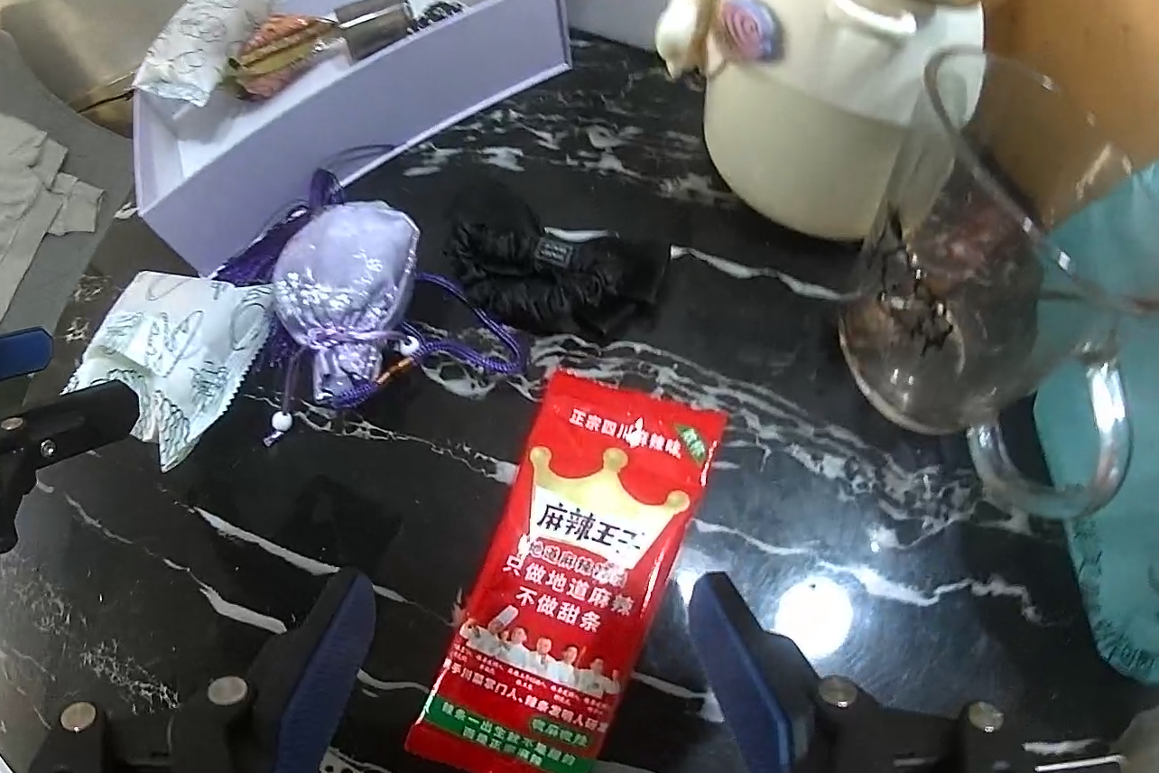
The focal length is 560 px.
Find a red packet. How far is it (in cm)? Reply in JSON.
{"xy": [560, 605], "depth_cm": 16.2}
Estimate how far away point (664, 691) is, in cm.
15.5
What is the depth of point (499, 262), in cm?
20.8
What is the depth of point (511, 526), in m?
0.17
